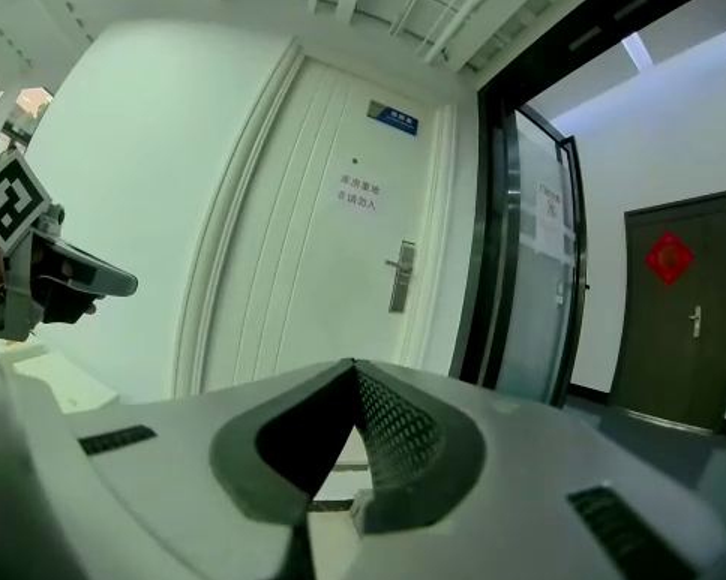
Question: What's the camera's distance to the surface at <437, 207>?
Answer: 104.2cm

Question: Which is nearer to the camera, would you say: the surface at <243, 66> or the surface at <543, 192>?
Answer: The surface at <243, 66>

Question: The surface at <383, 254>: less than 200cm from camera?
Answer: Yep

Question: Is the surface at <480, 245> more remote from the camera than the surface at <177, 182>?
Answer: Yep

